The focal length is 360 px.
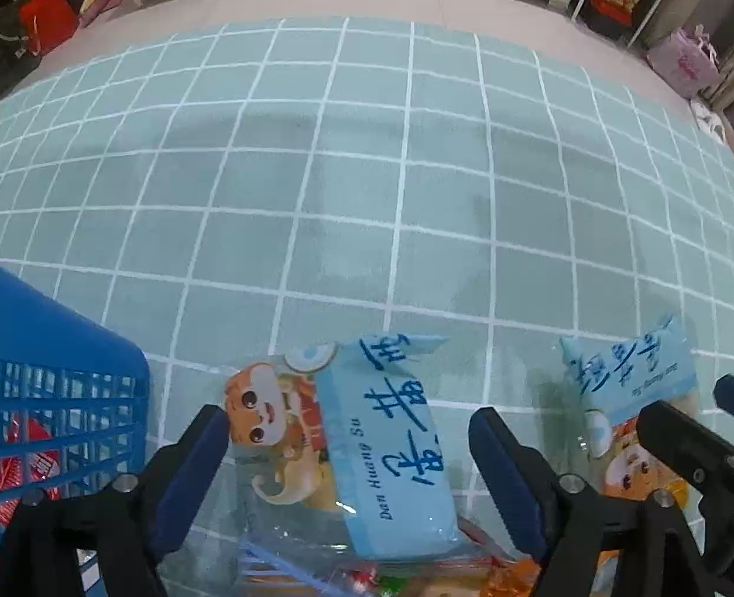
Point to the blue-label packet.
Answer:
[388,464]

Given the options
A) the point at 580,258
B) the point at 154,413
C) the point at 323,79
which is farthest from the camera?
the point at 323,79

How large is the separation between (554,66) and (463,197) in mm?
204

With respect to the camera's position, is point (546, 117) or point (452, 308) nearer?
point (452, 308)

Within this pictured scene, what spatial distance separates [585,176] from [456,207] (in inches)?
4.66

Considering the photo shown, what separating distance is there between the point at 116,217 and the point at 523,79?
34.0 cm

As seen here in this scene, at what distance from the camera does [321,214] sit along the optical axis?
207 millimetres

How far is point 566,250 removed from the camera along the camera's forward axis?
21.0cm

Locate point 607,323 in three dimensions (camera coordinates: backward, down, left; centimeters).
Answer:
(-19.8, 1.5, -15.9)

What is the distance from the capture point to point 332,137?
0.727 feet

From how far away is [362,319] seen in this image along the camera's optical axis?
0.634 ft

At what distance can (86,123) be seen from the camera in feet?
0.73

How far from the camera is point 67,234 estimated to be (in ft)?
0.65

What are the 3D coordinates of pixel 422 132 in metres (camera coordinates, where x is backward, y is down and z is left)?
(-0.225, -0.113, -0.039)

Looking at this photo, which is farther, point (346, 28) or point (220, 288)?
point (346, 28)

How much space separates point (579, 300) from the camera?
7.93 inches

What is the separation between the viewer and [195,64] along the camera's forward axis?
0.24 m

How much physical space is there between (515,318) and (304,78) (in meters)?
0.23
